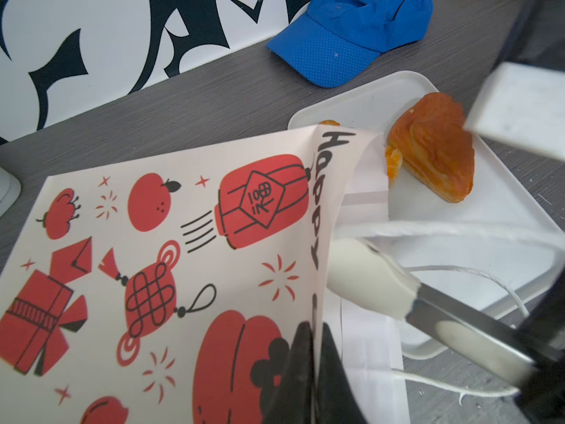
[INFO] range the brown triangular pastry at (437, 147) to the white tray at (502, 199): 10 cm
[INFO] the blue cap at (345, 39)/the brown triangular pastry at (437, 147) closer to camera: the brown triangular pastry
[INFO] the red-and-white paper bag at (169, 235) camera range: 17 cm
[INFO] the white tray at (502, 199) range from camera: 25 cm
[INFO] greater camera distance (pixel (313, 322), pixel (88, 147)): pixel (88, 147)
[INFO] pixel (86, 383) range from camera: 16 cm
